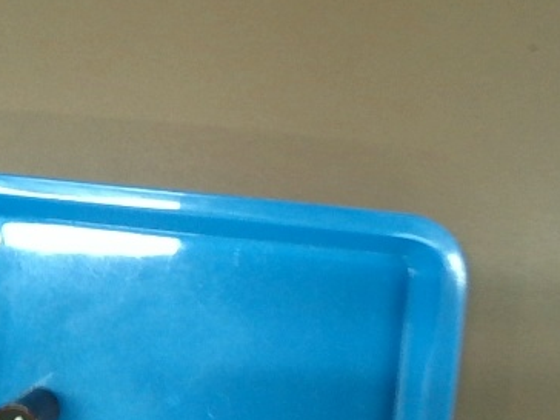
What's the depth of the surface at (x=425, y=188) in this frame (m)? Digits only.
0.395
please estimate depth for the surface at (x=437, y=96)
Use m. Digits only.
0.400
depth of the blue tray located at (x=237, y=333)
Use m. Digits only. It may not be in the frame, in which case answer "None".
0.379
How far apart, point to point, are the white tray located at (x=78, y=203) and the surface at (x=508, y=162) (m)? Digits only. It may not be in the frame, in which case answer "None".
None
